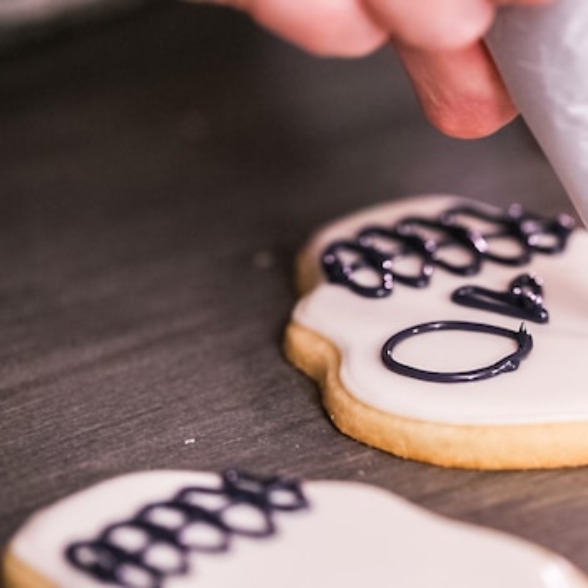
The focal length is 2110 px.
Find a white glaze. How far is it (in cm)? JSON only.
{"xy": [562, 353], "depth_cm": 34.7}
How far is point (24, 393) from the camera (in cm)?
36.2
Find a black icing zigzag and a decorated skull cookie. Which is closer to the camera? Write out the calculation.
Black icing zigzag: at (440, 238), depth ≈ 38.9 cm
Decorated skull cookie: at (503, 339), depth ≈ 35.1 cm
Comparison: 35.1 < 38.9
Closer to the camera: decorated skull cookie
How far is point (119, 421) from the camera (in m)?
0.35
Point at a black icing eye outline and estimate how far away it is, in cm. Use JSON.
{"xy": [466, 373], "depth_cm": 34.1}
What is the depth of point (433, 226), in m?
0.39
